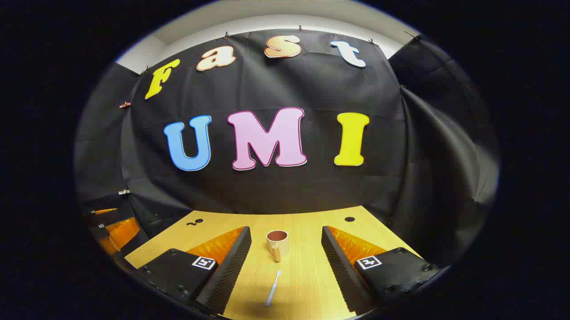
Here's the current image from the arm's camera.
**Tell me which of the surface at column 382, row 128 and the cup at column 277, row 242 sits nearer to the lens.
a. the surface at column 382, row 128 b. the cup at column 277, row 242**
b

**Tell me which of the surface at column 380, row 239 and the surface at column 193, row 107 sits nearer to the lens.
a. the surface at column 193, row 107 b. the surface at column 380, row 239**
b

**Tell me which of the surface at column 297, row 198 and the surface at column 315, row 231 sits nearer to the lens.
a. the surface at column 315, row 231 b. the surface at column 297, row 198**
a

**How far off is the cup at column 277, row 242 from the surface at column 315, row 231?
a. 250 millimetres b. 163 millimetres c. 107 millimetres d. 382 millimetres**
a

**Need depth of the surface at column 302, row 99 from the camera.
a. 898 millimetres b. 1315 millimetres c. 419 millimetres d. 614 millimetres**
d

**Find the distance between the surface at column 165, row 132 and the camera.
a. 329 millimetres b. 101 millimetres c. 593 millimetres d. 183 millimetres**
c

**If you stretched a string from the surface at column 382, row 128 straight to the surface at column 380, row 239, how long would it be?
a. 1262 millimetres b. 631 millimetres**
b

